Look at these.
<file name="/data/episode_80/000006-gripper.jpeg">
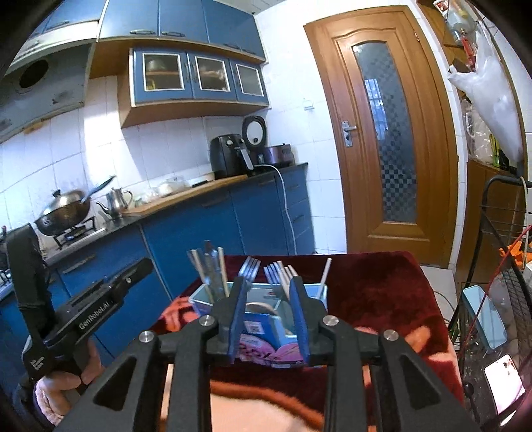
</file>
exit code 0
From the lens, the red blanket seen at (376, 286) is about 36.6 centimeters away.
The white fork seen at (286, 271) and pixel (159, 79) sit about 118.2 centimeters from each other.
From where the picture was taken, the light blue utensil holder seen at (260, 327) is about 22.6 centimeters away.
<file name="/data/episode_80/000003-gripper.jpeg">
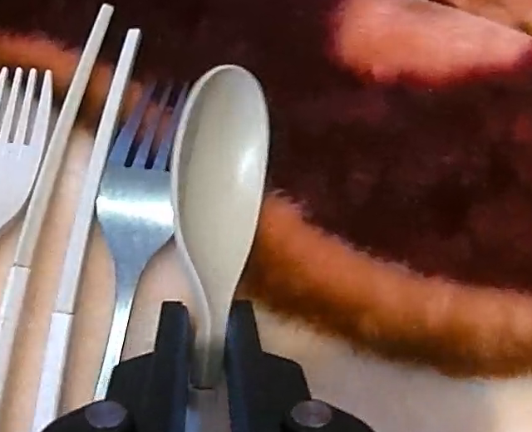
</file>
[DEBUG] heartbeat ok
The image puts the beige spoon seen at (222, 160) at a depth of 12.9 centimeters.
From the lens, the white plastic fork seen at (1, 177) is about 13.5 centimeters away.
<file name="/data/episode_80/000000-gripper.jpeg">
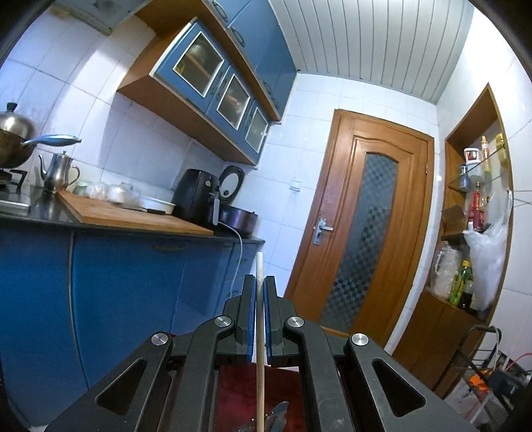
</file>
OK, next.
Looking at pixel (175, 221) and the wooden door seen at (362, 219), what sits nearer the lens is pixel (175, 221).
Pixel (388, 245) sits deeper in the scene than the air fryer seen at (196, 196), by 17.7 centimeters.
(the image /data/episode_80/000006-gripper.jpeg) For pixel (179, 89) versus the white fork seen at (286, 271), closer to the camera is the white fork seen at (286, 271).
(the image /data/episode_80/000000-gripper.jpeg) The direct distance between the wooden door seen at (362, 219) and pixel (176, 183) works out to 125.4 centimeters.
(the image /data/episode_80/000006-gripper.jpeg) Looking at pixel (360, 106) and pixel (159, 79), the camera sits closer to pixel (159, 79).
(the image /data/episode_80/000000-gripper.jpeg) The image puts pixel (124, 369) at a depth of 4.6 centimeters.
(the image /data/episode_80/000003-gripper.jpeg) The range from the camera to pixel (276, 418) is 8.5 centimeters.
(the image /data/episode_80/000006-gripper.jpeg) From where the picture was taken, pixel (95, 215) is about 83.6 centimeters away.
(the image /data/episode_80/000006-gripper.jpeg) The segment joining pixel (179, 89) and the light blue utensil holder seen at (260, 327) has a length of 120.7 centimeters.
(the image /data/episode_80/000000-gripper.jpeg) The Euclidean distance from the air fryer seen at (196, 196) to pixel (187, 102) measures 47.8 centimeters.
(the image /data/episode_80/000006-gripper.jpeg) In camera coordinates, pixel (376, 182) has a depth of 121.6 centimeters.
